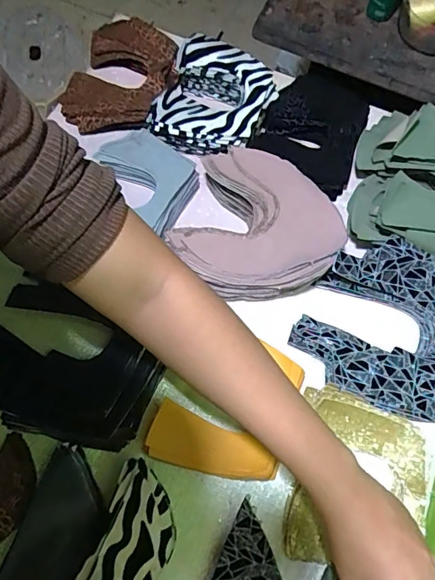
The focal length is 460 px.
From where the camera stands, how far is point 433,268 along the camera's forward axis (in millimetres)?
533

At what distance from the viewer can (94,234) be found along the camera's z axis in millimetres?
282

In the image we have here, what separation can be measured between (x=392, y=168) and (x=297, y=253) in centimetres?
18.8

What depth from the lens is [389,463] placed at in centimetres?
47.5

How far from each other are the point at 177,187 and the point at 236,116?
122 mm

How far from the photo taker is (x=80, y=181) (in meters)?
0.28

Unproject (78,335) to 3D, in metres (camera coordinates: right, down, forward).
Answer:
(-0.156, 0.051, 0.520)

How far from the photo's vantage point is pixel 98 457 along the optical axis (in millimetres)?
470

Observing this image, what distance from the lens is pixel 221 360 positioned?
331mm

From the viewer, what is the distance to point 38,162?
25.5 cm

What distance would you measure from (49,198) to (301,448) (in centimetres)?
23.8

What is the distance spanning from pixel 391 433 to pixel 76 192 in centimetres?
39.8

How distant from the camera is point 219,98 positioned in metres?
0.66

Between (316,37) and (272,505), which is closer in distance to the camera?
(272,505)

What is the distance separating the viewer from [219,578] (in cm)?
41.6

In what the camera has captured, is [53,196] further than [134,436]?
No

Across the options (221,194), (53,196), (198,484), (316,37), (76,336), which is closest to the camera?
(53,196)

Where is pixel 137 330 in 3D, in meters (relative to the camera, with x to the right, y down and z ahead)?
(-0.059, 0.030, 0.337)

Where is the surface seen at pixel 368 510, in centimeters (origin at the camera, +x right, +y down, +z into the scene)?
(10.8, 15.7, 32.9)

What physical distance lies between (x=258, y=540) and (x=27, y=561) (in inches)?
8.15

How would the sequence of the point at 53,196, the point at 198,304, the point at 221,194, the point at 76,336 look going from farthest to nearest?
1. the point at 221,194
2. the point at 76,336
3. the point at 198,304
4. the point at 53,196

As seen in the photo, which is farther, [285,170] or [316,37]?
[316,37]

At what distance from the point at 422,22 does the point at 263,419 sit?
26.77 inches
